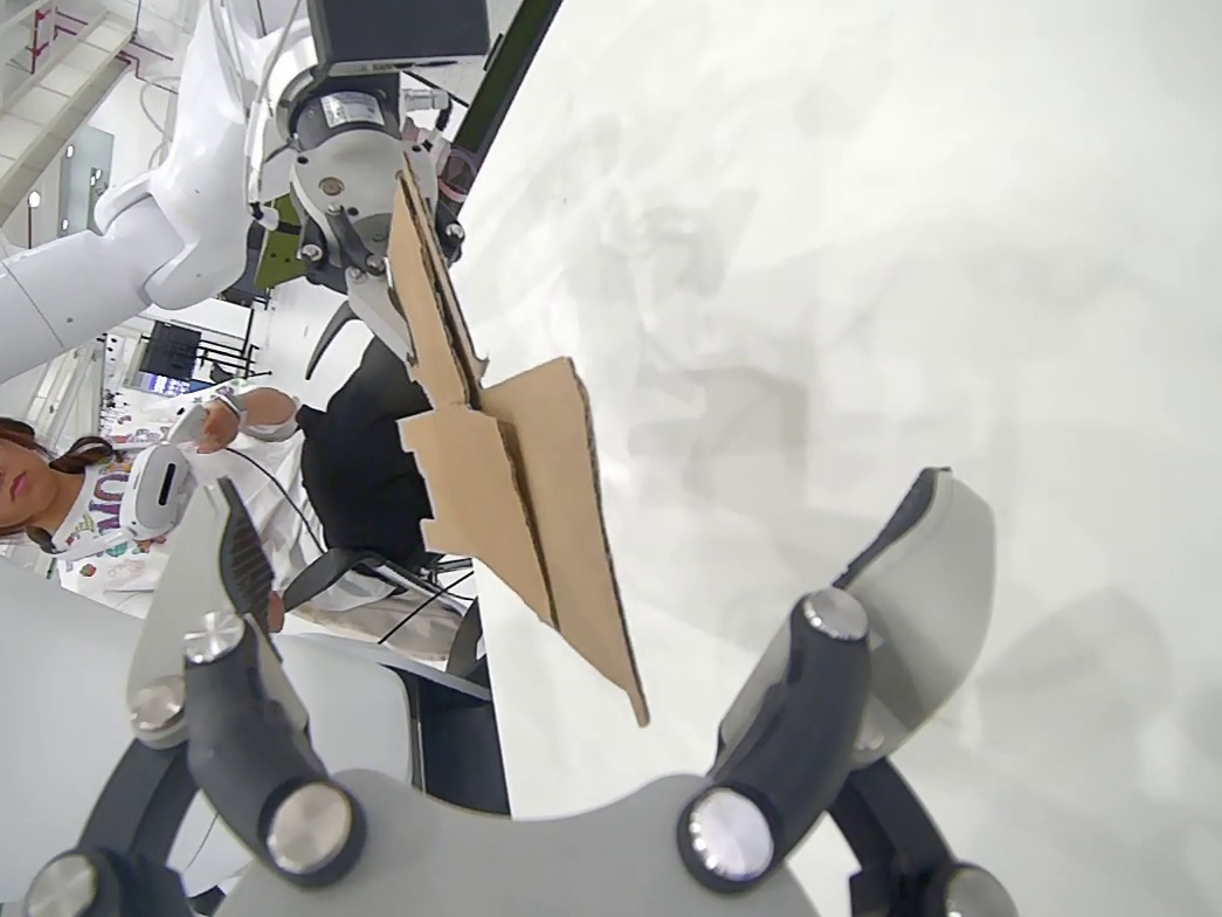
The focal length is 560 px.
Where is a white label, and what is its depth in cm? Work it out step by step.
Position in the image: (345, 107)
Edges: (322, 111), (379, 107)
Span in the image = √((379 − 322)² + (111 − 107)²) = 57 px
Real span ≈ 2.9 cm
Distance from the camera = focal length × real span / span in the image = 560 × 2.9 / 57 = 28.5 cm
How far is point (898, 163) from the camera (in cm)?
22.8
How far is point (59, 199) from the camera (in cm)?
488.1
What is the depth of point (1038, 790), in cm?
15.3
